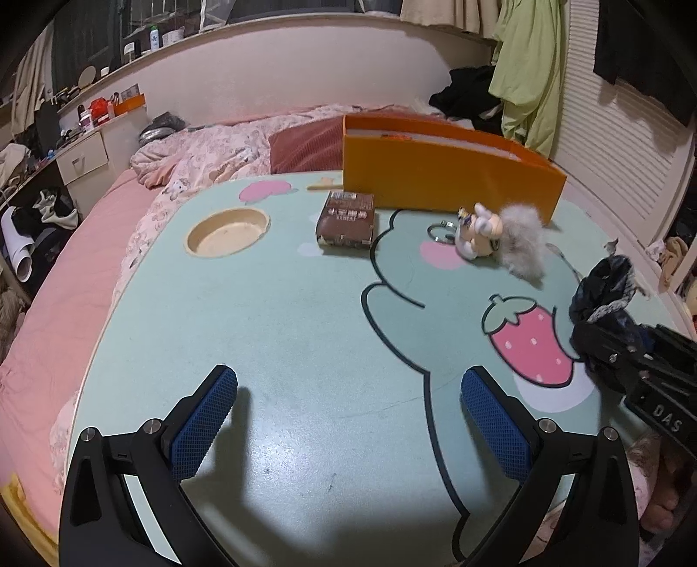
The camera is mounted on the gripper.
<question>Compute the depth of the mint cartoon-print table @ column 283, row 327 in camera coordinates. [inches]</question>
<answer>It's roughly 5.6in from the lens.</answer>
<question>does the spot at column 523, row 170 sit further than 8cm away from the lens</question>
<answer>yes</answer>
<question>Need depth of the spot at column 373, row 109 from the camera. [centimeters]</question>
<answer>The camera is 108.2cm from the spot at column 373, row 109.</answer>
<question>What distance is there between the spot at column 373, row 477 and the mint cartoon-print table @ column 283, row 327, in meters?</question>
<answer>It's about 0.089m.</answer>
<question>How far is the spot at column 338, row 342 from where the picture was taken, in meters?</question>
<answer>It's 0.138m away.</answer>
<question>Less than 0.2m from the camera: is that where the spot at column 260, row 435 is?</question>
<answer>yes</answer>
